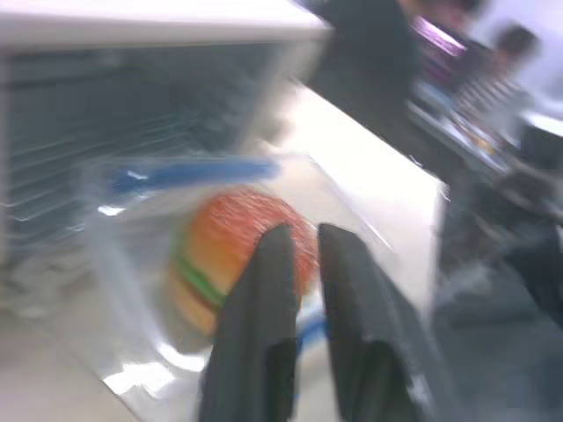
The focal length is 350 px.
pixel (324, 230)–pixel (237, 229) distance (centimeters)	11.1
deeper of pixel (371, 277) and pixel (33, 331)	pixel (33, 331)
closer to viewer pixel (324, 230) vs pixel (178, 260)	pixel (324, 230)
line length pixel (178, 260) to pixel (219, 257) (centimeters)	4.3
